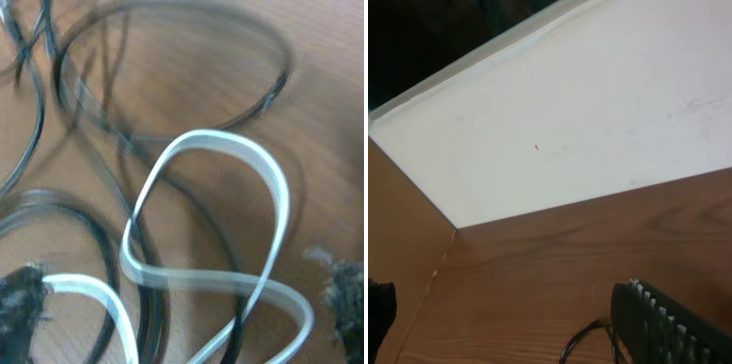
| pixel (495, 32) camera depth (millimeters) | 570 |
| the pale wall located at (635, 101) camera depth (millimeters) | 570 |
| pixel (576, 172) camera depth (millimeters) | 692 |
| pixel (384, 202) camera depth (millimeters) | 710 |
| pixel (577, 34) camera depth (millimeters) | 509 |
